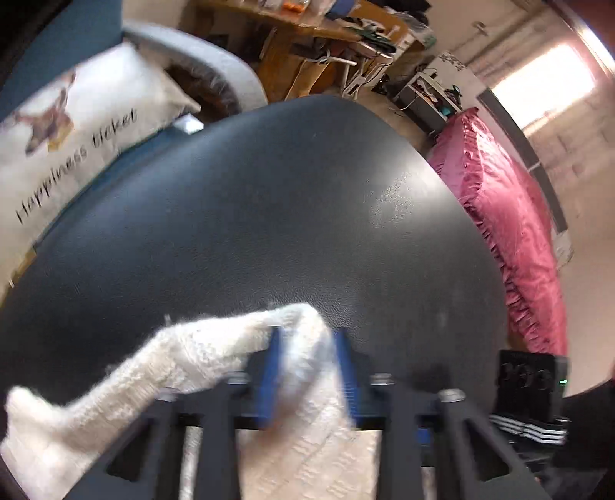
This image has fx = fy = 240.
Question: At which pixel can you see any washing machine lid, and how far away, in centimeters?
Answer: This photo doesn't show any washing machine lid.

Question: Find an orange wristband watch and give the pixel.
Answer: I don't see any orange wristband watch in this image.

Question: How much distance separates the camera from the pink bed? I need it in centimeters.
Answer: 58.2 centimeters.

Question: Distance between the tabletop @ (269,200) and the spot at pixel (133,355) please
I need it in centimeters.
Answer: 15.6 centimeters.

